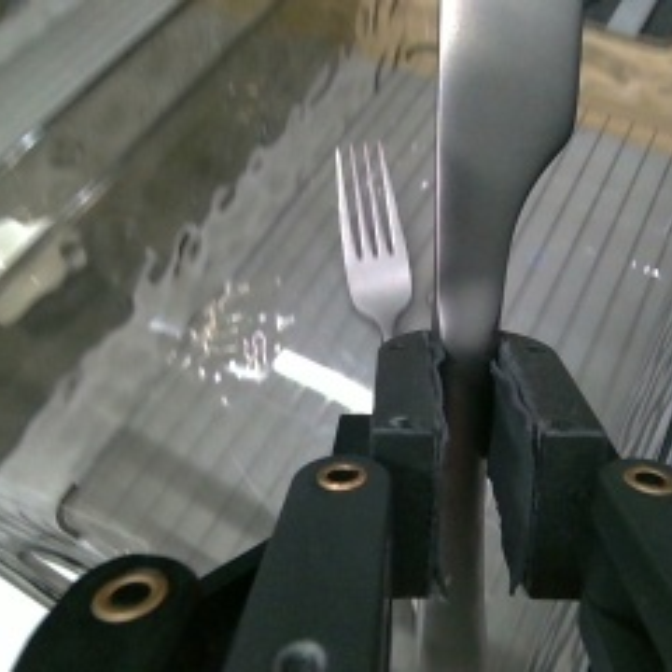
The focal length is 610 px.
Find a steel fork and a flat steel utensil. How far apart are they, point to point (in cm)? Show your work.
Steel fork: pixel (373, 239), depth ≈ 23.5 cm
Flat steel utensil: pixel (499, 138), depth ≈ 8.8 cm
Gap in the image plane ≈ 2.6 cm
Depth gap = 23.5 − 8.8 = 14.7 cm
Total distance = √(gap in the image plane² + depth gap²) = √(2.6² + 14.7²) = 14.9 cm
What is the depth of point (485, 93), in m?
0.09
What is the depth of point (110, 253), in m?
0.21
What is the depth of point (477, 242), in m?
0.09
